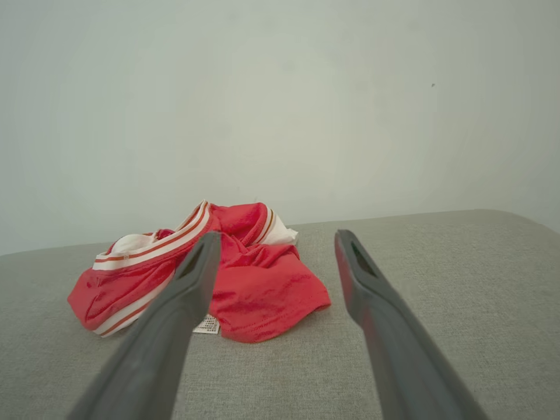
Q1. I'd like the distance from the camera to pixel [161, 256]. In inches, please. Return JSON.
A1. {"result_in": 11.9}

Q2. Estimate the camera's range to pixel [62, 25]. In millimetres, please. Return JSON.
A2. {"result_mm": 601}

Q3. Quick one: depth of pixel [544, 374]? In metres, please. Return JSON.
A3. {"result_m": 0.195}

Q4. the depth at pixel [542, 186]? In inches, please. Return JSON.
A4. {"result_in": 23.3}

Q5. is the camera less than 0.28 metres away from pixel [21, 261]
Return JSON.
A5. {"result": false}

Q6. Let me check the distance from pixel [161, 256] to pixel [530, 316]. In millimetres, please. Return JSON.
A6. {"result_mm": 365}

